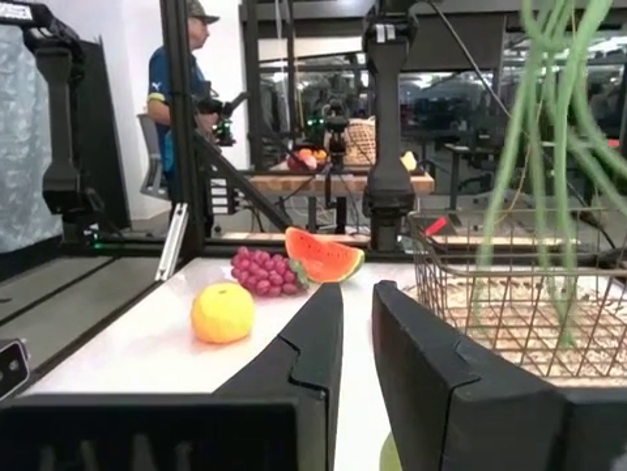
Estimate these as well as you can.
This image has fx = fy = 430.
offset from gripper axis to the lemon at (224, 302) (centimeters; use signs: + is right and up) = -13, -19
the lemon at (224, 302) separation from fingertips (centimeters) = 40
